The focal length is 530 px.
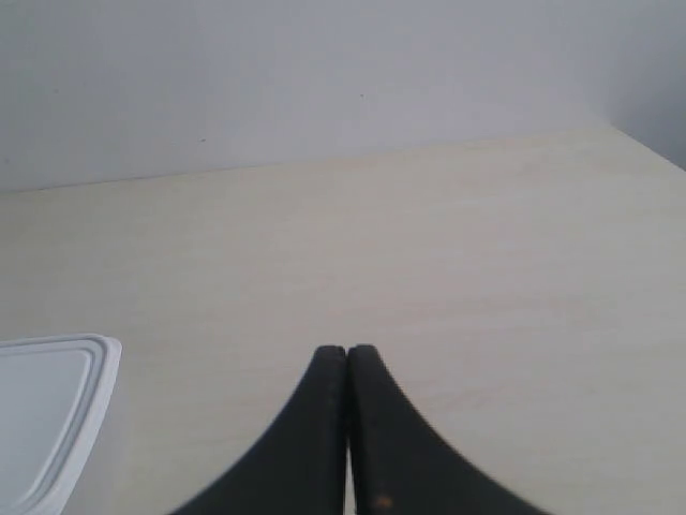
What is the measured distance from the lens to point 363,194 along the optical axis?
59.1 cm

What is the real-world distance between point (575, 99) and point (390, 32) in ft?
0.843

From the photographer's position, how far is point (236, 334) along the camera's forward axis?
40.5 centimetres

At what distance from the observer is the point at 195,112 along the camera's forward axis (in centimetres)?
65.9

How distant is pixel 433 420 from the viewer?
323 mm

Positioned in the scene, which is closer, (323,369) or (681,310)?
(323,369)

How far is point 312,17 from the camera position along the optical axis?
60.5cm

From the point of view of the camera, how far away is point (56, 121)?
0.655 m

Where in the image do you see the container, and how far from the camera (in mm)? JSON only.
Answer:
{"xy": [48, 412], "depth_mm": 273}

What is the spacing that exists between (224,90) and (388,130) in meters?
0.211

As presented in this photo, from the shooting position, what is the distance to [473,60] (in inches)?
25.36

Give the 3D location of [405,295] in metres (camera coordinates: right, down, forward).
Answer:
(0.052, 0.047, 0.428)

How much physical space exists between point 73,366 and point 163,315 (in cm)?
13.5

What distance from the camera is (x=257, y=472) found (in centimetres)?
6.9

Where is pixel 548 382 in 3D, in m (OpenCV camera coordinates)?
(0.132, 0.092, 0.340)

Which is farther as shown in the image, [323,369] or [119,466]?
[119,466]

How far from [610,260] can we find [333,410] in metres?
0.423

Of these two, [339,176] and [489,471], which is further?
[339,176]
